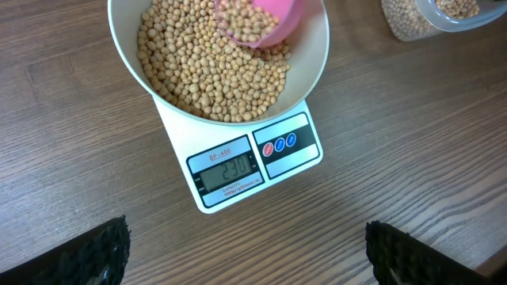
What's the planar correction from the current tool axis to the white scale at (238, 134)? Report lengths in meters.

left 0.017 m / down 0.038 m

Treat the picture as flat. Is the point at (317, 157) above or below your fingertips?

above

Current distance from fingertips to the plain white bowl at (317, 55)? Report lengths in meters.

0.172 m

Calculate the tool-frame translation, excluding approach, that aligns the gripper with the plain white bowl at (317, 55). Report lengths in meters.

right 0.054 m / up 0.043 m

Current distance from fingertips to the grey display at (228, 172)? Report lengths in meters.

0.170 m

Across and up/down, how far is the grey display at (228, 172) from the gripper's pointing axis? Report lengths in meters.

left 0.026 m / down 0.072 m

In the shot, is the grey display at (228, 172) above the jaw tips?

yes

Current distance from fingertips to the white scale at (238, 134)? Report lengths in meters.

0.177 m

